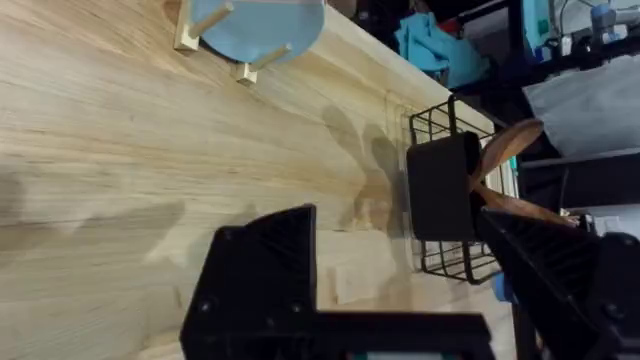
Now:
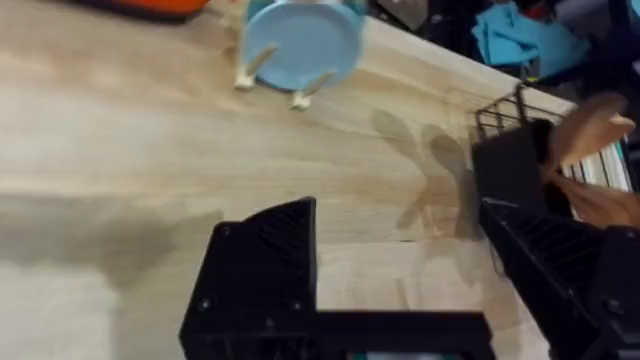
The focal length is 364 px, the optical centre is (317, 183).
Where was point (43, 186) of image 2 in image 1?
out of view
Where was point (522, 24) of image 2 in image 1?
[437, 35]
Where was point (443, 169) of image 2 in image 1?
[377, 165]
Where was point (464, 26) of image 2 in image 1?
[389, 28]
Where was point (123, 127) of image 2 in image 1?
[31, 73]
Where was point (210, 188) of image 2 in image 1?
[140, 160]
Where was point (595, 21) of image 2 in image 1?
[494, 45]
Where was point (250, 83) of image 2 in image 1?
[195, 45]
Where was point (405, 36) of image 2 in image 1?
[351, 25]
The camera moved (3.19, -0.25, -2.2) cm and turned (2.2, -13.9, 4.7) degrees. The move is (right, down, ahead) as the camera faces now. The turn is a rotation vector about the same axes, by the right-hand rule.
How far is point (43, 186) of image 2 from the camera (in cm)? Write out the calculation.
In image 1: out of view, so can't triangulate
Depth by eye ≈ 27.0 cm
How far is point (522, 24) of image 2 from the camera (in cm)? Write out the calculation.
In image 1: (437, 35)
Lens distortion: small
With the camera's turn undone = (437, 35) rotated by (-2.2, 13.9, -4.7) degrees = (529, 21)
Shift in x = 529 - 522 = 7 px, too small to triangulate
Depth by eye ≈ 206.9 cm
